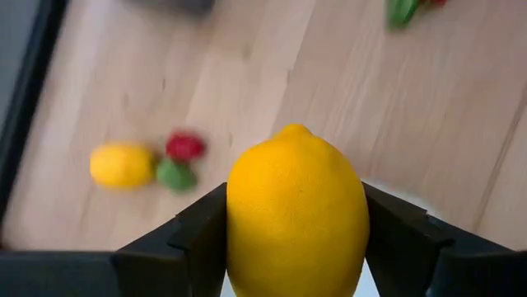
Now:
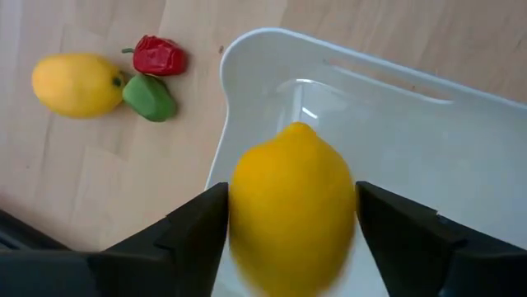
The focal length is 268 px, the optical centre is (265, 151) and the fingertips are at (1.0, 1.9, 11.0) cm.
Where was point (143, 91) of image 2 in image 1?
[172, 170]
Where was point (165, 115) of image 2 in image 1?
[187, 185]
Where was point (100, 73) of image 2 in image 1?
[141, 157]
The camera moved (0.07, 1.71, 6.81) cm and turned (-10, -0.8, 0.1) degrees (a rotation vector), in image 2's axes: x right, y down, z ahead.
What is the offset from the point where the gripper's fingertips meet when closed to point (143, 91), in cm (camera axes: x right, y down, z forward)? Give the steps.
Match in image 1: (172, 170)
Lens distortion: small
With the camera's turn undone = (172, 170) rotated by (10, 0.8, -0.1) degrees = (176, 123)
Shift in x = 176 - 143 = 33 px
Pixels from centre = 176 - 265 = -89 px
Depth = (focal length × move right - pixels from centre × move ahead) / shift = (268 × 0.07 - (-89) × 6.81) / 33 = (18.76 - (-606.09)) / 33 = 624.85 / 33 = 18.9 cm
Right of the camera = (x - centre x) × depth / focal length = (143 - 265) × 18.9 / 268 = -8.6 cm
Down from the camera = (y - centre y) × depth / focal length = (91 - 151) × 18.9 / 268 = -4.2 cm
Offset = (right, down, depth) - fingertips = (-8.6, -4.2, 18.9) - (1.0, 1.9, 11.0) = (-9.6, -6.1, 7.9) cm
Would closing now pinch that exact spot? no
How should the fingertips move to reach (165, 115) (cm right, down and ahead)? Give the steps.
Match in image 1: (187, 185)
Lens distortion: small
With the camera's turn undone = (187, 185) rotated by (10, 0.8, -0.1) degrees = (192, 138)
Shift in x = 192 - 165 = 27 px
Pixels from centre = 192 - 265 = -73 px
Depth = (focal length × move right - pixels from centre × move ahead) / shift = (268 × 0.07 - (-73) × 6.81) / 27 = (18.76 - (-497.13)) / 27 = 515.89 / 27 = 19.1 cm
Right of the camera = (x - centre x) × depth / focal length = (165 - 265) × 19.1 / 268 = -7.1 cm
Down from the camera = (y - centre y) × depth / focal length = (115 - 151) × 19.1 / 268 = -2.6 cm
Offset = (right, down, depth) - fingertips = (-7.1, -2.6, 19.1) - (1.0, 1.9, 11.0) = (-8.1, -4.5, 8.1) cm
Would closing now pinch that exact spot? no
